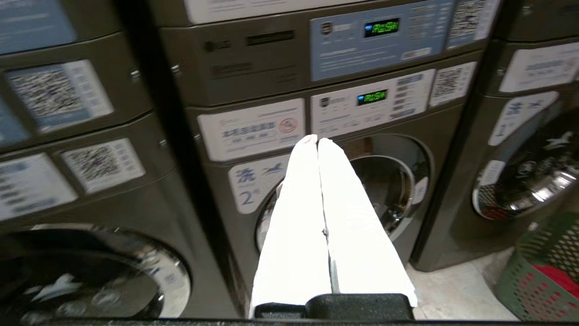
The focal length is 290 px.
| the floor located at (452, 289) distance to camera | 125 centimeters |
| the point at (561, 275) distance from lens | 121 centimeters |
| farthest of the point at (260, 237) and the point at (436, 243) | The point at (436, 243) |
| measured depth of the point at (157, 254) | 70 centimeters |
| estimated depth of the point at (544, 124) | 84 centimeters |
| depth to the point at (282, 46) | 48 centimeters |
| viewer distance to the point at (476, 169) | 90 centimeters |
